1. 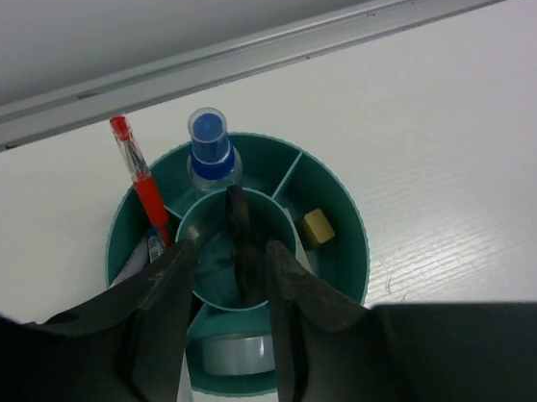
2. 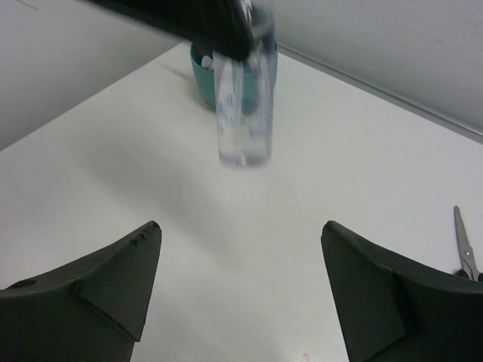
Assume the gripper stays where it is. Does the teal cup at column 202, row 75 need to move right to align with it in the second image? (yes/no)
Yes.
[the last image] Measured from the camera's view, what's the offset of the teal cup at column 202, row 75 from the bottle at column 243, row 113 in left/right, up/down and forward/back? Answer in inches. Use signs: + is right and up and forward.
-2.7, +5.4, +12.8
